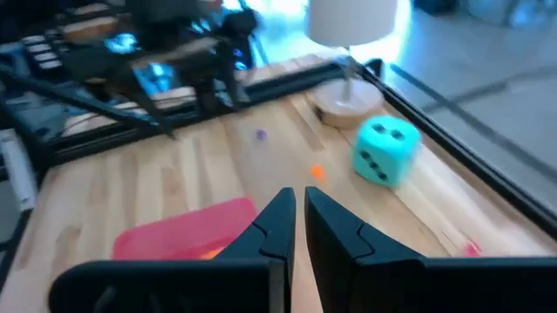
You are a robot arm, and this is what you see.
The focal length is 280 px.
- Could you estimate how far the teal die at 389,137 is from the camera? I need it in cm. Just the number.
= 42.0
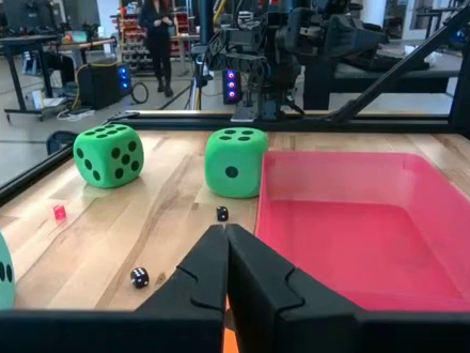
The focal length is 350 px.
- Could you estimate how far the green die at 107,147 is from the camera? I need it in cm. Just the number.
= 49.7
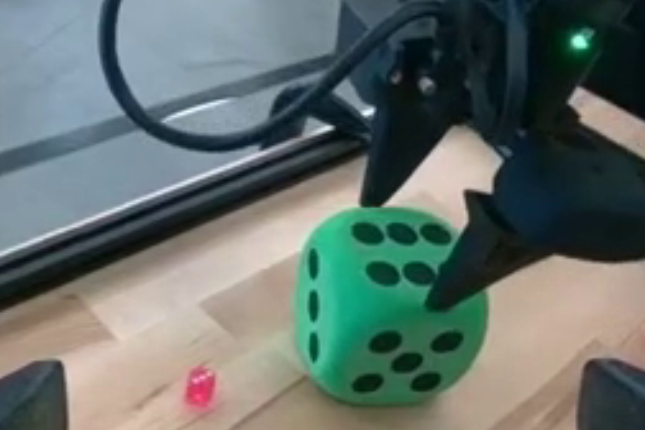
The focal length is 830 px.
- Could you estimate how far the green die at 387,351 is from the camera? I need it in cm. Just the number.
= 40.9
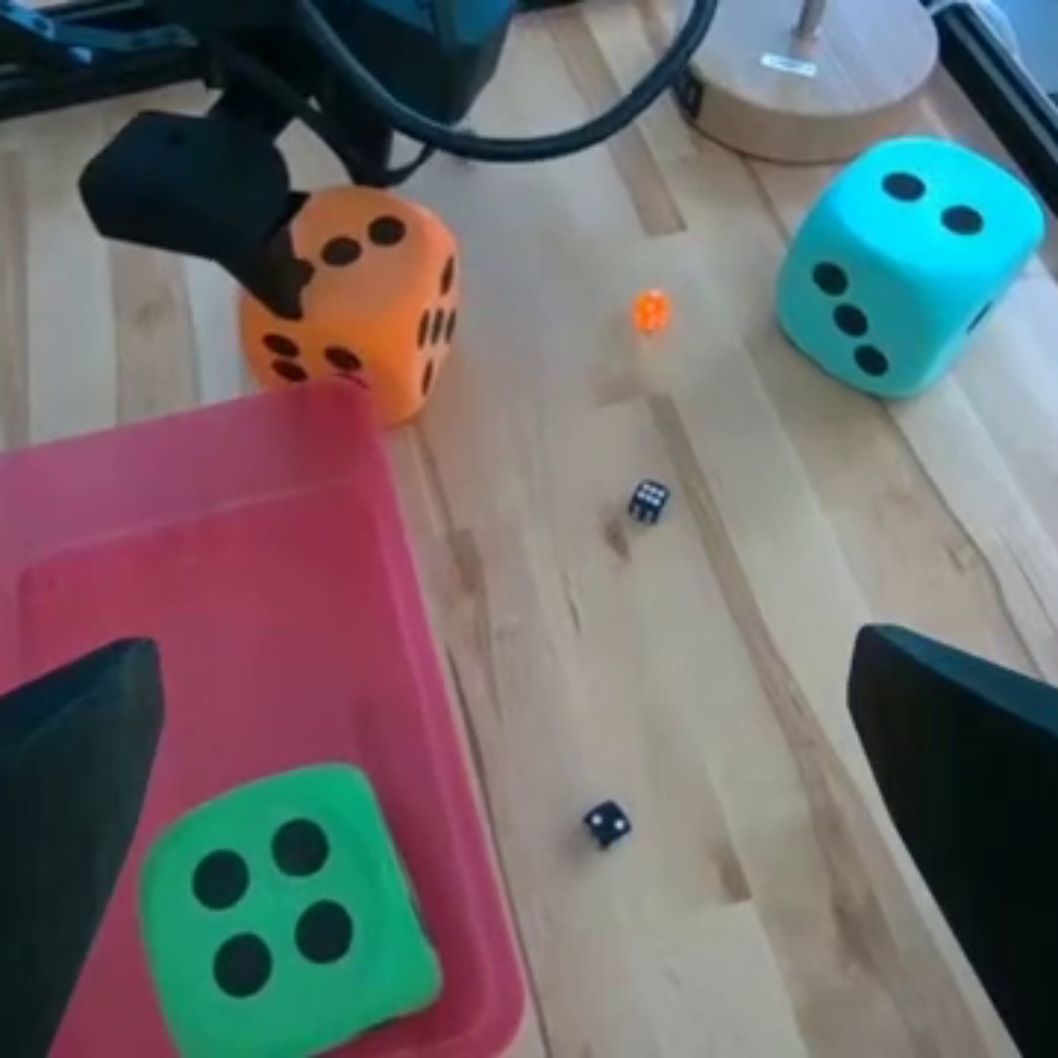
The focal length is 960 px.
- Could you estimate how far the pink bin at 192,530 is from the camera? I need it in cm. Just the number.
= 43.9
